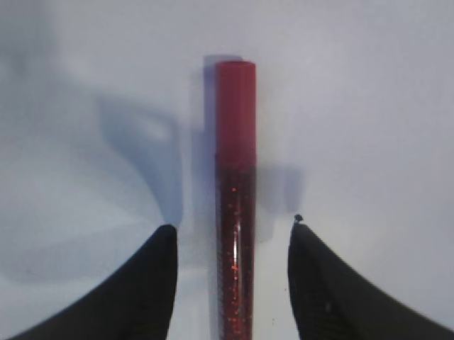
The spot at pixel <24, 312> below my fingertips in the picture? yes
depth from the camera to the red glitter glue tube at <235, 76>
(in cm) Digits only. 10.2
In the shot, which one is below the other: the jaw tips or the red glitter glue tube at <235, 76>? the jaw tips
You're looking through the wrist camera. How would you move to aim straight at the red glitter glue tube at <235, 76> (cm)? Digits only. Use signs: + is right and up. (+0.0, +5.9)
